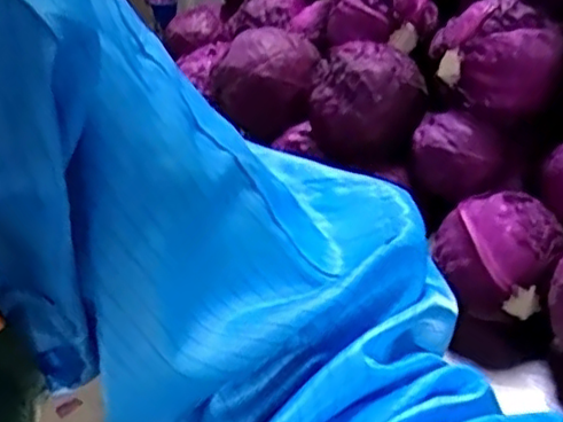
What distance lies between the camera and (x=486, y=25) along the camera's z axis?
680 millimetres

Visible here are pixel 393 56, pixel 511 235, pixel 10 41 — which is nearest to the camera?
pixel 10 41

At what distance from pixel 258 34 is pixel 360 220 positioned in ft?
1.985

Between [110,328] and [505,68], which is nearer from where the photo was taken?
[110,328]

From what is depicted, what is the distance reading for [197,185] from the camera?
216 millimetres

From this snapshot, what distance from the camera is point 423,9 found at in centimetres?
80.2

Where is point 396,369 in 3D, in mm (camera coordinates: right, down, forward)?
(34, 48, 225)

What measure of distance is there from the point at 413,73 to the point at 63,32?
0.599 m

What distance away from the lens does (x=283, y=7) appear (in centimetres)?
100.7

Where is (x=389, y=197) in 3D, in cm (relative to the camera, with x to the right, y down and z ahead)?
(4.3, -0.5, 29.4)

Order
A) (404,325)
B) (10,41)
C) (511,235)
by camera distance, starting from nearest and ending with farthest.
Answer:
(10,41), (404,325), (511,235)

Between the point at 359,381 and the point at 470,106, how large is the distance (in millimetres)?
545

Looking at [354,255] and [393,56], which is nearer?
[354,255]

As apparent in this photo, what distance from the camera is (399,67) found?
0.714m

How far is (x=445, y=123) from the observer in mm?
683

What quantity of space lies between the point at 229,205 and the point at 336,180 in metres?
0.087

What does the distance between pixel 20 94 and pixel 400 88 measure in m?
0.575

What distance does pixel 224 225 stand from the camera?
0.747 feet

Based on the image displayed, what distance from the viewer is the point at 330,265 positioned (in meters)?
0.256

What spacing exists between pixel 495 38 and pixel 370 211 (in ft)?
1.401

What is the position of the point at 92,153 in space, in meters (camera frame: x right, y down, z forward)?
(-0.049, -0.015, 0.197)

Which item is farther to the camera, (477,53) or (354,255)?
(477,53)

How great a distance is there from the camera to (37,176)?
178mm
